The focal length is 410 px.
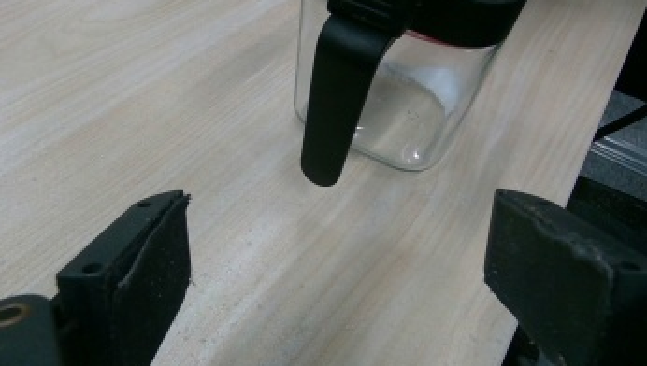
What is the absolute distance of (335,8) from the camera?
115 millimetres

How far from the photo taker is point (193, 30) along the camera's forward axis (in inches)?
8.95

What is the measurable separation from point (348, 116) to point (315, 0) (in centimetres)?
4.6

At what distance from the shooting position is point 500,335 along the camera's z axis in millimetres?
143

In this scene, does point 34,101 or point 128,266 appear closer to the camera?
point 128,266

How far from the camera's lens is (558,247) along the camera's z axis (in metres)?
0.075

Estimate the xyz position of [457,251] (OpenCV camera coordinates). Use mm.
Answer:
(52, 27, 162)

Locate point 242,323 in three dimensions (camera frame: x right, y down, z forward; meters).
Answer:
(-0.027, 0.047, 0.135)

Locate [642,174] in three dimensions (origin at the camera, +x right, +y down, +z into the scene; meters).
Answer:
(0.823, -0.022, 1.076)

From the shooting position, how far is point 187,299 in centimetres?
13.8

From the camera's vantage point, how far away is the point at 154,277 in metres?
0.077

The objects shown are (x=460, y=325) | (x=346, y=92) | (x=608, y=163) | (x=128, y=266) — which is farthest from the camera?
(x=608, y=163)

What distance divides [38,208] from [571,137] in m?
0.244

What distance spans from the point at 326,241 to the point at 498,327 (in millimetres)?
68

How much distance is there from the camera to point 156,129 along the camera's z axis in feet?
0.593

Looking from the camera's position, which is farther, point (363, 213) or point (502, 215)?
point (363, 213)

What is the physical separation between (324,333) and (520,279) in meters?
0.072

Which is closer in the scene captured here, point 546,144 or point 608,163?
point 546,144

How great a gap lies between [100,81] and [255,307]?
0.139 metres

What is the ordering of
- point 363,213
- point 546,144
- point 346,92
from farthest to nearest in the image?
point 546,144
point 363,213
point 346,92

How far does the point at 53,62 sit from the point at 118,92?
42 mm

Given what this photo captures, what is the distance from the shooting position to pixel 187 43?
0.220 metres

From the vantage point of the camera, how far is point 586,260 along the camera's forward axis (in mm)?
69
